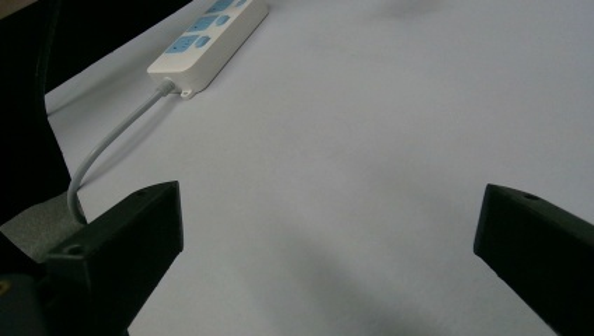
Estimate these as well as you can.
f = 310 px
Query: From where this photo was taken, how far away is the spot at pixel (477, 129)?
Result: 17.4 cm
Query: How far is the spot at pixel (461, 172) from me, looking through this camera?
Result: 16.1 cm
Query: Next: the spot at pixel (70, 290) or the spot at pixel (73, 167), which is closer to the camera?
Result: The spot at pixel (70, 290)
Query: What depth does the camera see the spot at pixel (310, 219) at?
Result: 17.6 cm
